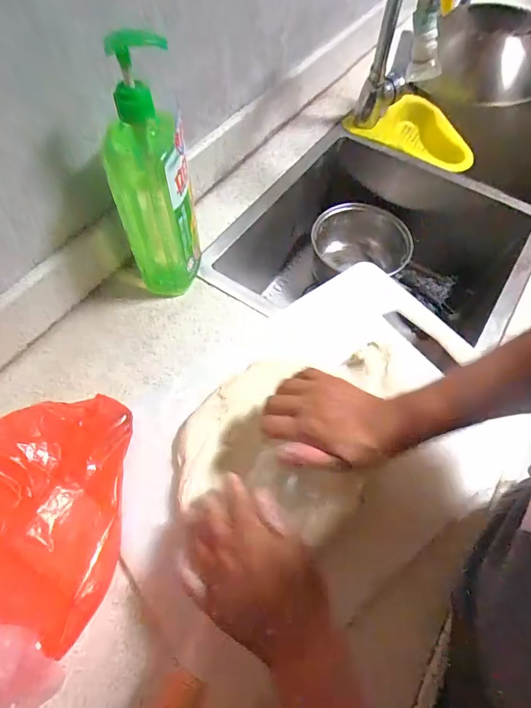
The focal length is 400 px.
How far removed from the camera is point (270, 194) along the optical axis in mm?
699

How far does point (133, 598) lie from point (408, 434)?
31.0cm

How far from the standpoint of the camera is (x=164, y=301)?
572mm

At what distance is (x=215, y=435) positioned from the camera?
45.6 centimetres

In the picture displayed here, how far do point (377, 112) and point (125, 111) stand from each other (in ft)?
1.856

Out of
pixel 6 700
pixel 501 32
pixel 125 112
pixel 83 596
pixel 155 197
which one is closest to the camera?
pixel 6 700

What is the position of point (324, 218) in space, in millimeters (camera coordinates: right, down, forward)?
(122, -279, 834)

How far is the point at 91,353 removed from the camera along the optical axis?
1.778 feet

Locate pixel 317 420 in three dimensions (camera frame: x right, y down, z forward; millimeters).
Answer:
(48, 61, 372)

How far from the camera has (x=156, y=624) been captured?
15.05 inches

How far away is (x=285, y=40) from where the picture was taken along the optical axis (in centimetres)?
70.5

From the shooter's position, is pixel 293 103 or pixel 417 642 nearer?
pixel 417 642

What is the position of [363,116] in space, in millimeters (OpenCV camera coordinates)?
(190, -457, 778)

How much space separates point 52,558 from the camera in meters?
0.370

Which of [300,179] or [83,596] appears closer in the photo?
[83,596]

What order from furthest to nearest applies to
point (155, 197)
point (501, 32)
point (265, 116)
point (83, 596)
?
1. point (501, 32)
2. point (265, 116)
3. point (155, 197)
4. point (83, 596)

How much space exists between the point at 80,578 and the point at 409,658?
312 mm

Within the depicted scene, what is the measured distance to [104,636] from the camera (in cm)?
38.1

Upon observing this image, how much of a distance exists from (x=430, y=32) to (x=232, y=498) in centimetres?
57.5

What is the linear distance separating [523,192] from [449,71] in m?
0.292

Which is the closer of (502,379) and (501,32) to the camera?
(502,379)

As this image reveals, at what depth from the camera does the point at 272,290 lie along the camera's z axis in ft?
2.778

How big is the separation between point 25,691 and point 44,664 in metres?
0.019
